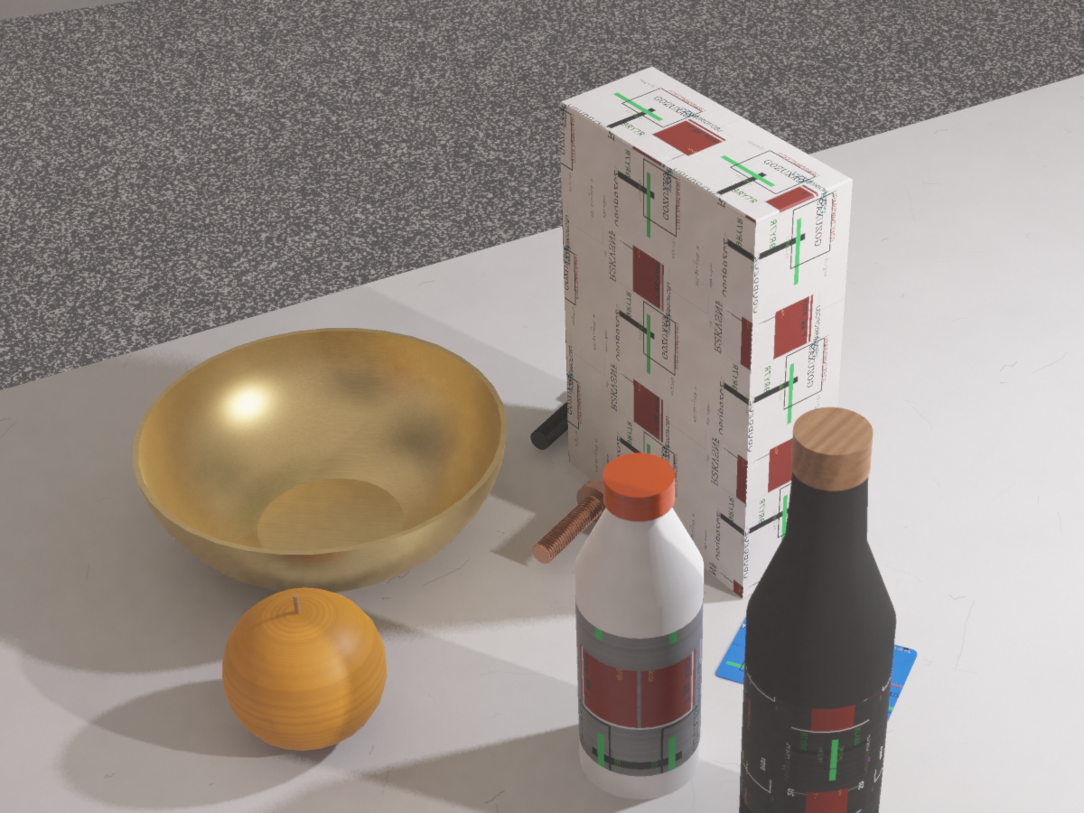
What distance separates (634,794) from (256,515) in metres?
0.281

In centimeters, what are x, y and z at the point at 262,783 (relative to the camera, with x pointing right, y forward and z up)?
(-12.9, 98.0, -17.3)

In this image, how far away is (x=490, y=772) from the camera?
0.981 m

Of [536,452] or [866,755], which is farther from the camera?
[536,452]

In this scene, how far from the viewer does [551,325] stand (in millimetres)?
1273

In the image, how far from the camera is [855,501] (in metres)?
0.806

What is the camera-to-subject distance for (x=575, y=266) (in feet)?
3.542

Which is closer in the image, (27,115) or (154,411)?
(154,411)

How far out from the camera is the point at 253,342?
3.789 ft

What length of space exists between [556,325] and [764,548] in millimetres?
263

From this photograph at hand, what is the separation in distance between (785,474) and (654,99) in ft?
0.635

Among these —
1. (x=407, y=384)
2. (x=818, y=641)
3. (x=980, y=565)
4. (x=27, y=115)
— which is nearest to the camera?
(x=818, y=641)

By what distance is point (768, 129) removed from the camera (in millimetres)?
2818

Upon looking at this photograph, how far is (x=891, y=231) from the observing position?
1.347 m

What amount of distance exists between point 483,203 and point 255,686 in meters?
1.773

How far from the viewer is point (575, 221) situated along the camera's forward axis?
1063 millimetres

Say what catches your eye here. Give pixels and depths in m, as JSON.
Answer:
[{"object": "bolt", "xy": [572, 522], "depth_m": 1.099}, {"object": "bottle", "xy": [819, 638], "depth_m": 0.829}]

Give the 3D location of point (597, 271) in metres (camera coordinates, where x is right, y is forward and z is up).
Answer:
(0.028, 1.064, 0.067)
